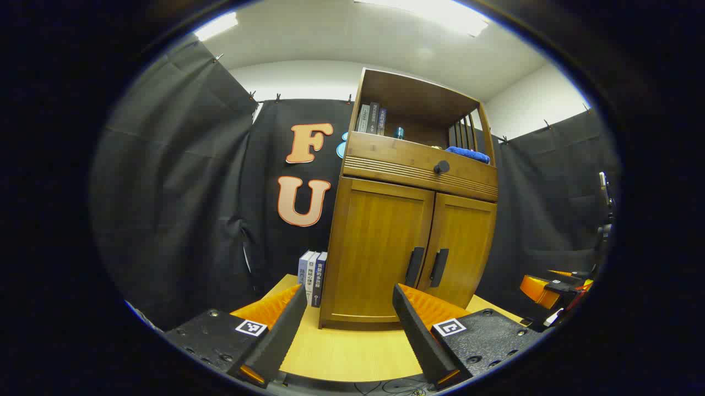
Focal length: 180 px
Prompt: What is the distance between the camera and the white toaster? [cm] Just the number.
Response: Not in view.

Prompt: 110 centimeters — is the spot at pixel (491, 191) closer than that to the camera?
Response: Yes.

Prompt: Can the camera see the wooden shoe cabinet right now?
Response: Yes.

